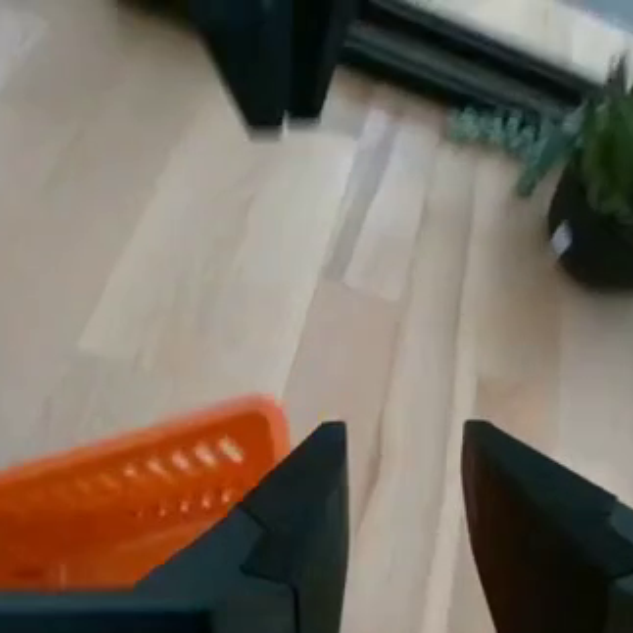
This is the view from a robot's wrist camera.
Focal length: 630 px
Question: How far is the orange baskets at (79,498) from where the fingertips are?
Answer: My estimate: 14.8 centimetres.

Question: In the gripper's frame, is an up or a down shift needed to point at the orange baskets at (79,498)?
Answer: It's down in the gripper's frame.

